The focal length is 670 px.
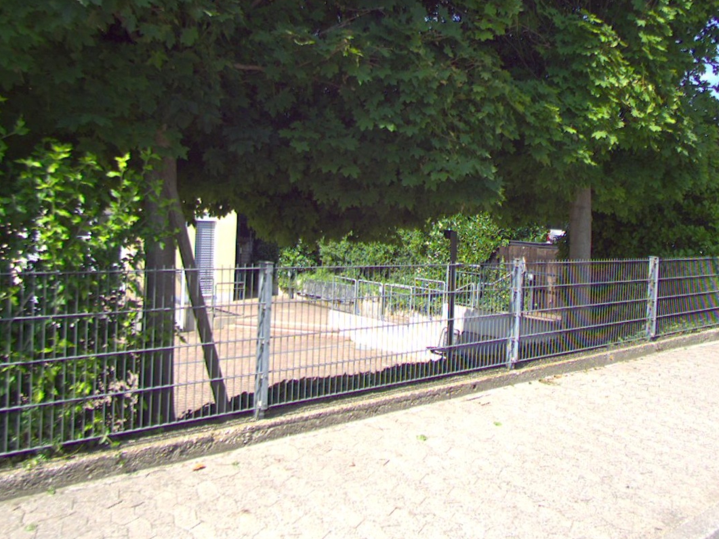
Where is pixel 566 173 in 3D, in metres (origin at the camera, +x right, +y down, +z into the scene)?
(2.18, -0.99, 7.10)

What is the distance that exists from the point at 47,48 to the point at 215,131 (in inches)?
60.1

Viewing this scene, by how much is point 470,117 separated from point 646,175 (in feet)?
10.9

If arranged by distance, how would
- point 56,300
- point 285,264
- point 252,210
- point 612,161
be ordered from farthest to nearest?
1. point 285,264
2. point 612,161
3. point 252,210
4. point 56,300

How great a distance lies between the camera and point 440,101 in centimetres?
476

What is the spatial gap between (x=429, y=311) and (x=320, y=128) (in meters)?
14.0

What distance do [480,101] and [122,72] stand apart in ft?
8.60

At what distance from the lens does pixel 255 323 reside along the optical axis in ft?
60.0

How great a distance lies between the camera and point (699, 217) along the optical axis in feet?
30.8

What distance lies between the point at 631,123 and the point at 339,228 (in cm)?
313

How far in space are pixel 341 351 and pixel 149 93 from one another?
12.6 m

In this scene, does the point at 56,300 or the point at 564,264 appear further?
the point at 564,264

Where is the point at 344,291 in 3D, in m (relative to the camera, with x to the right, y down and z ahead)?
(-0.48, 0.64, 21.17)

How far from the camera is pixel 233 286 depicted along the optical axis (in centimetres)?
2167

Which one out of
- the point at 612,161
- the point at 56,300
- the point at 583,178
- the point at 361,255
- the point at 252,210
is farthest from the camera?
the point at 361,255

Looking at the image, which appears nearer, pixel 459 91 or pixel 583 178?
pixel 459 91

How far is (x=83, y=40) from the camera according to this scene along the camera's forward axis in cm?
328

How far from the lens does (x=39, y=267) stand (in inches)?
126

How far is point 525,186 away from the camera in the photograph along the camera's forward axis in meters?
7.67

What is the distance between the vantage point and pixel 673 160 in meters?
7.46

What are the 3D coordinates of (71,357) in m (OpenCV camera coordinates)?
(-5.92, 1.74, 13.83)

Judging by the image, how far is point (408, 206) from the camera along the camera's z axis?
5.33 metres
